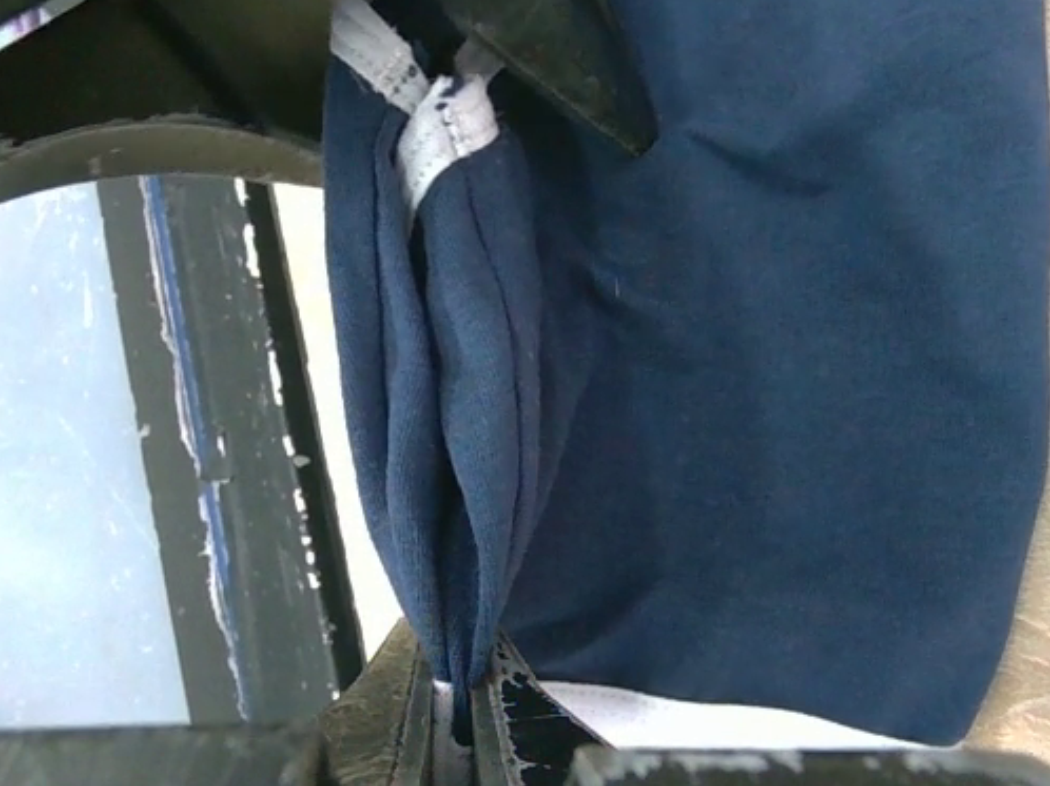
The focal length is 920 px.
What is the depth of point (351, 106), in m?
0.14
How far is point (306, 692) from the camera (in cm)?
32.3
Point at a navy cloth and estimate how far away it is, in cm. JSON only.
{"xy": [696, 344], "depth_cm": 17.3}
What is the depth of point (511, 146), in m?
0.14
